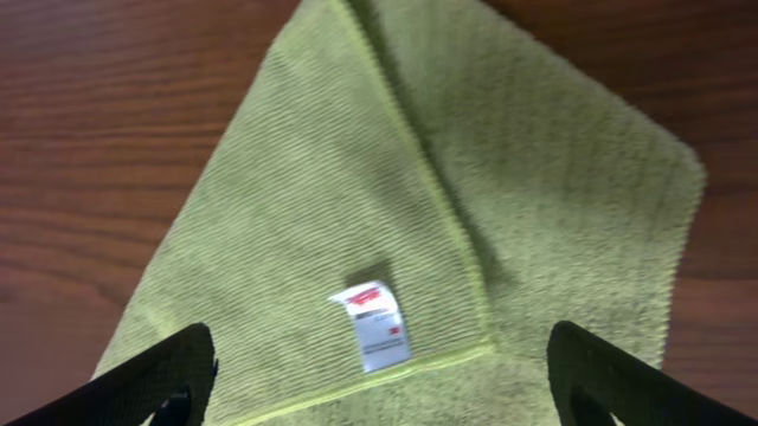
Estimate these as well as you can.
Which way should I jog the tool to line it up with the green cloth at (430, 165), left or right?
Compared with the jaws, the green cloth is off to the right.
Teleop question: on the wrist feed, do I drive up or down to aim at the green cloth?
In the camera picture, the vertical way to aim at the green cloth is up.
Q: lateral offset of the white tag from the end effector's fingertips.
The horizontal offset in the image from the tool tip to the white tag is 0.4 cm left.
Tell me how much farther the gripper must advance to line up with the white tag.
In the pointing direction, the distance still to close between the jaws and the white tag is 6.4 cm.
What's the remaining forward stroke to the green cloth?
In the gripper's forward direction, the gap from the tips to the green cloth measures 7.9 cm.
